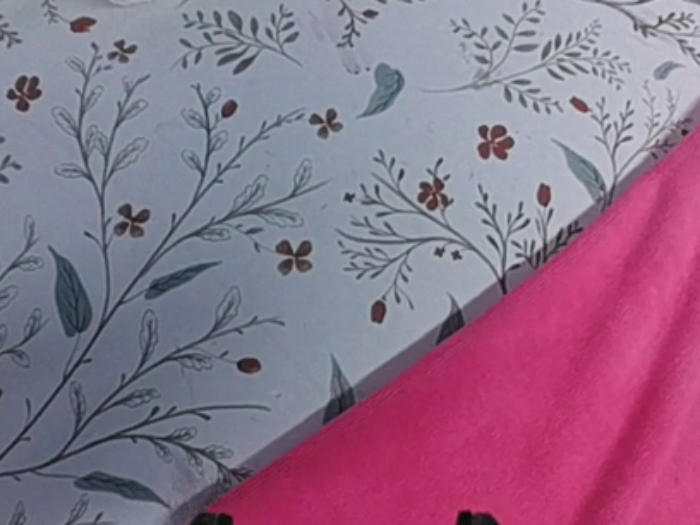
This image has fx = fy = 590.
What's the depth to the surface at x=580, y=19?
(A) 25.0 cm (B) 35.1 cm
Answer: (A) 25.0 cm
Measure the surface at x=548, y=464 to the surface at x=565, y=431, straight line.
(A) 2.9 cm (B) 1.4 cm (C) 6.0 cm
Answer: (B) 1.4 cm
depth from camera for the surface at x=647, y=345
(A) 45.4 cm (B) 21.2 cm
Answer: (B) 21.2 cm
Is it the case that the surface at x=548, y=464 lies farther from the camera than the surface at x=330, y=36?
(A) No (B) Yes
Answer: (A) No
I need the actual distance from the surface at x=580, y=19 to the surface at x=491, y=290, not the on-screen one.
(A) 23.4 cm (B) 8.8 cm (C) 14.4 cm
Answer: (C) 14.4 cm
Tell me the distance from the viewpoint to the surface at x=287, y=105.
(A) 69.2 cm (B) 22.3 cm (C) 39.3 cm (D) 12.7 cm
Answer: (B) 22.3 cm
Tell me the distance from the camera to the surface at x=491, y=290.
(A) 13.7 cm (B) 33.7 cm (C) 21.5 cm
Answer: (C) 21.5 cm
